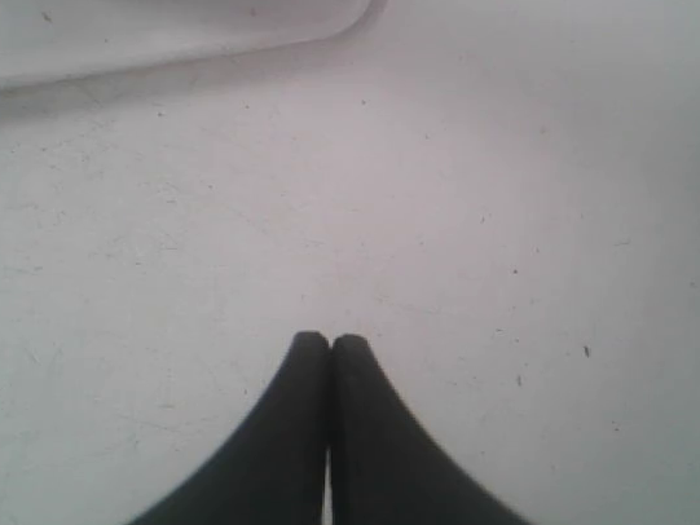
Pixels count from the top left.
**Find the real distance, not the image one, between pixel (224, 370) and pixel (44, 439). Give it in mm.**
81

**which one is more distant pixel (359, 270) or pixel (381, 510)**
pixel (359, 270)

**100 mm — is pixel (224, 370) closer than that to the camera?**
no

